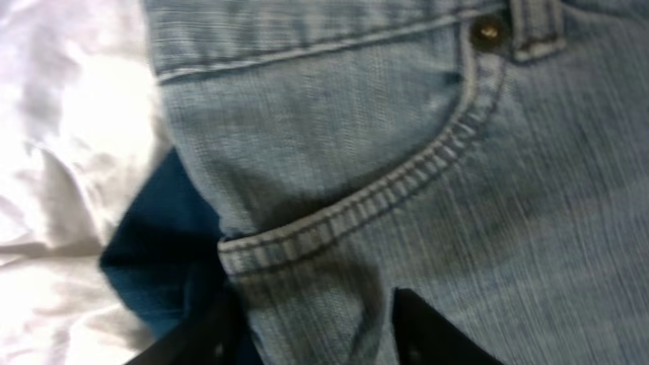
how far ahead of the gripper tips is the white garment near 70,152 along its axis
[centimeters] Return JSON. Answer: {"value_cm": 2.5}
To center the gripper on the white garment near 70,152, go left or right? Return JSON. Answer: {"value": "left"}
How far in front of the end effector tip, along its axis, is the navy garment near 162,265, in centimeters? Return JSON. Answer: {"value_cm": 0.5}
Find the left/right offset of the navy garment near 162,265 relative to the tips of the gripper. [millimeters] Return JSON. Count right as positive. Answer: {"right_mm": -46}
